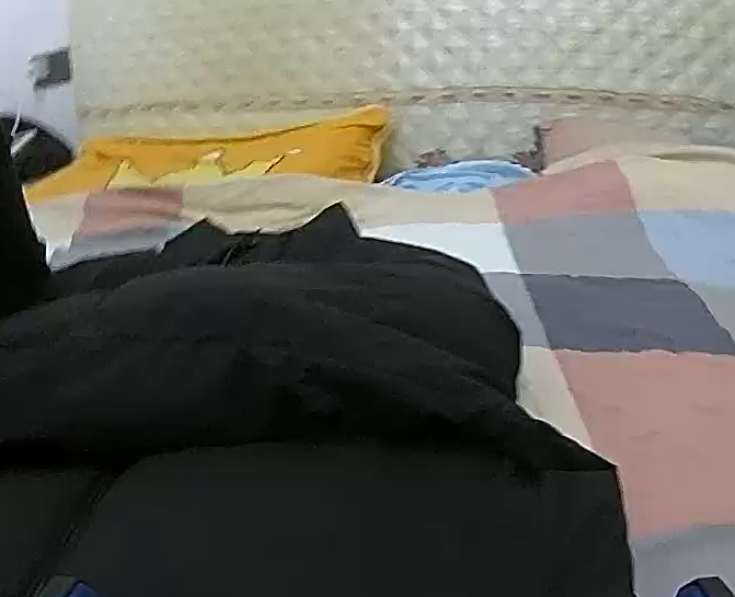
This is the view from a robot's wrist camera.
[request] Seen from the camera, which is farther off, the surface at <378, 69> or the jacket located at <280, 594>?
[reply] The surface at <378, 69>.
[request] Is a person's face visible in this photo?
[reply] No, there is no face visible in the photo.
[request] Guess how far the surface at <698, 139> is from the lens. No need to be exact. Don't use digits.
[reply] One hundred one centimetres.
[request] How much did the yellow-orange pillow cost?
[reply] The price of the pillow cannot be determined from the photo.
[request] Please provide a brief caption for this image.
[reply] Black garment lying on a patchwork-patterned bed
